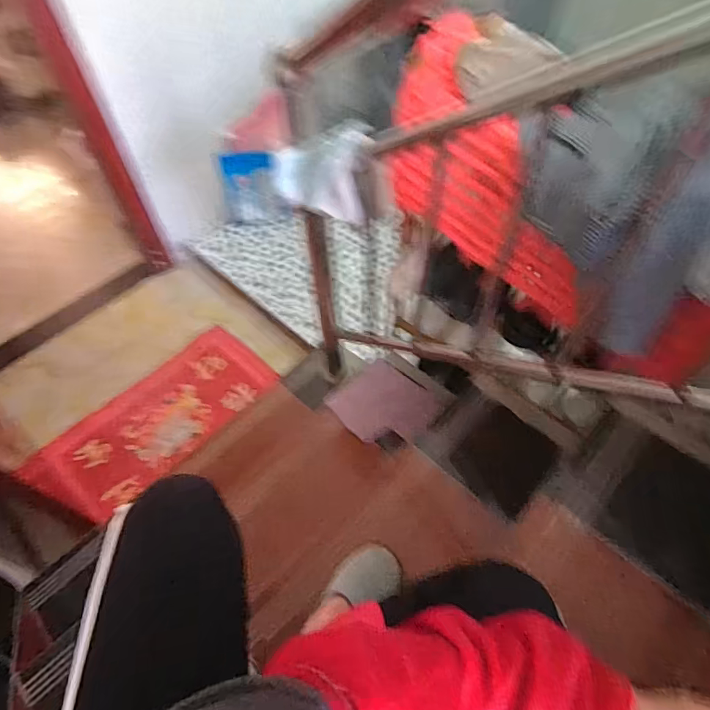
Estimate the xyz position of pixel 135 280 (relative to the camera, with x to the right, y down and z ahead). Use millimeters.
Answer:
(-908, -308, 1931)

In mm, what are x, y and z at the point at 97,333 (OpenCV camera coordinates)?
(-997, -82, 1805)

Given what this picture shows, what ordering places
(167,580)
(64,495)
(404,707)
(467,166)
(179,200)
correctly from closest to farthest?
(404,707) < (467,166) < (167,580) < (64,495) < (179,200)

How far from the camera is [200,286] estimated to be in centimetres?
191.7

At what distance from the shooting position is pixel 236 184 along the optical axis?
198.3 centimetres

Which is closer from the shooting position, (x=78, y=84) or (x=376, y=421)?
(x=376, y=421)

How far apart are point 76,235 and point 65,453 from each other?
964 mm

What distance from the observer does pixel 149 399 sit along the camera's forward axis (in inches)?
64.76

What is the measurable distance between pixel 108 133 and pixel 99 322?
0.692m

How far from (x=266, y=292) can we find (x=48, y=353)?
0.826 m

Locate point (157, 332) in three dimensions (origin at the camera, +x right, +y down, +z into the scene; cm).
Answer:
(-78.2, -9.1, 184.4)

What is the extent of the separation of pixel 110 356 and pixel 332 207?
1.328 meters

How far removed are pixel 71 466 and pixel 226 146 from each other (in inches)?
52.52

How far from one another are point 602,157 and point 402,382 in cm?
67.7

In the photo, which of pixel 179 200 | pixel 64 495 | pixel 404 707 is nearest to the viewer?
pixel 404 707

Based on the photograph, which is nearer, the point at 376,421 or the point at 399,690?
the point at 399,690

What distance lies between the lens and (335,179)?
75.7 cm

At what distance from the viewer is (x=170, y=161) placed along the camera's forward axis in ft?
5.929

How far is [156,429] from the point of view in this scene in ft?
5.143

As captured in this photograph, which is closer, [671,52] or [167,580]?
[671,52]

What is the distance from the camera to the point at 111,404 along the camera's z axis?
5.385 ft

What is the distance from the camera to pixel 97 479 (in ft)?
4.818

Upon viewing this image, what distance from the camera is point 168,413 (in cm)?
160.5
